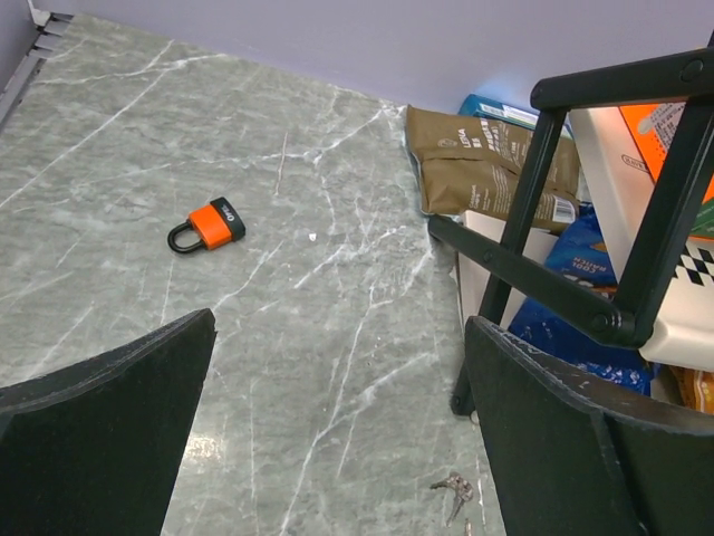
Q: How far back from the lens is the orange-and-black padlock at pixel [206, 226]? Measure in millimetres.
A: ~435 millimeters
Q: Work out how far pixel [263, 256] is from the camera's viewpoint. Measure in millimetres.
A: ~462 millimeters
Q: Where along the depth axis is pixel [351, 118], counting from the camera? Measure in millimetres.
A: ~609 millimeters
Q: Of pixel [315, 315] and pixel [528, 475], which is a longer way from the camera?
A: Pixel [315, 315]
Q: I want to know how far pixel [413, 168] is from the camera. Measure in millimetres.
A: ~599 millimeters
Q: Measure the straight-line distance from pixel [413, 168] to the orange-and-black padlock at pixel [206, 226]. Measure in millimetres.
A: ~297 millimeters
